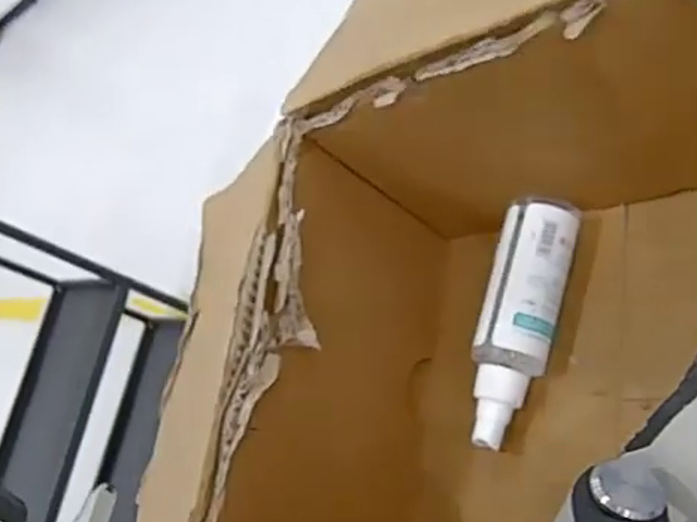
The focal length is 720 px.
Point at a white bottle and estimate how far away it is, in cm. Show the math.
Position in the image: (515, 333)
Edge pixels: (484, 448), (549, 200)
Apparent size = √((549 − 484)² + (448 − 200)²) = 256 px
Physical size ≈ 14.0 cm
Depth = focal length × physical size ÷ apparent size = 720 × 14.0 ÷ 256 = 39.4 cm
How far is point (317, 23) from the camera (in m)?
2.006
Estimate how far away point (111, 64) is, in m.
3.121
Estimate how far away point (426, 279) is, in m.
0.451
